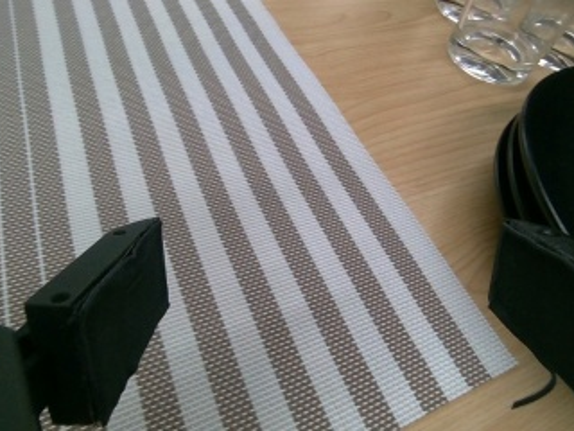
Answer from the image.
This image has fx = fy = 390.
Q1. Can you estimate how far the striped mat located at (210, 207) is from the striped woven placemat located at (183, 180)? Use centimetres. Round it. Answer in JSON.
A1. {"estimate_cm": 2}

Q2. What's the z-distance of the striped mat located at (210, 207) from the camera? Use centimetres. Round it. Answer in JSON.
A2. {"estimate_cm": 18}

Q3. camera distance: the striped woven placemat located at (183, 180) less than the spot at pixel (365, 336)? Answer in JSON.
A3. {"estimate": false}

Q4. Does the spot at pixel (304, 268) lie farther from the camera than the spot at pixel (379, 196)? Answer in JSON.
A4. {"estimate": false}

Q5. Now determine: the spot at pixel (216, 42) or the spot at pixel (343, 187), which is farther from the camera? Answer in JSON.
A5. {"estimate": "spot at pixel (216, 42)"}

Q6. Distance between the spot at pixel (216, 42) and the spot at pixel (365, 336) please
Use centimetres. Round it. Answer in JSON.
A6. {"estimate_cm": 21}

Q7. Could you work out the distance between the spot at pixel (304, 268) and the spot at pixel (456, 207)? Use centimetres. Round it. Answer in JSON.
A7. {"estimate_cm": 9}

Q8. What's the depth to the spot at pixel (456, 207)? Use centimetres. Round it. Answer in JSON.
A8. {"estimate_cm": 20}

